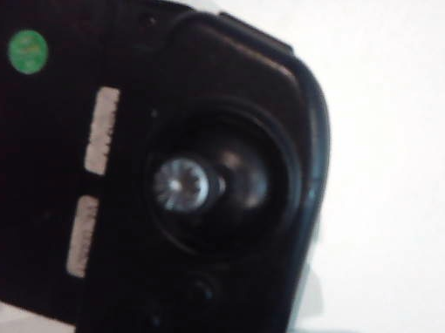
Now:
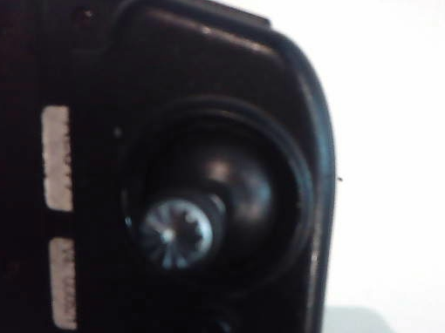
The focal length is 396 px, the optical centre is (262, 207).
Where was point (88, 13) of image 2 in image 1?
moved
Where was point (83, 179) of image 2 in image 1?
moved
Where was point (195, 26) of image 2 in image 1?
moved
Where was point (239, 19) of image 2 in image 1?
moved
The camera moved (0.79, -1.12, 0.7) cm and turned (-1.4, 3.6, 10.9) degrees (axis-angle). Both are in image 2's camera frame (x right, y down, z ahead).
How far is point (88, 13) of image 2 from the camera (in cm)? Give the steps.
Same point in image 1: it moved, so can't triangulate
Estimated depth ≈ 7.1 cm
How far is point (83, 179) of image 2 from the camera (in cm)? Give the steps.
Same point in image 1: it moved, so can't triangulate
Estimated depth ≈ 7.1 cm
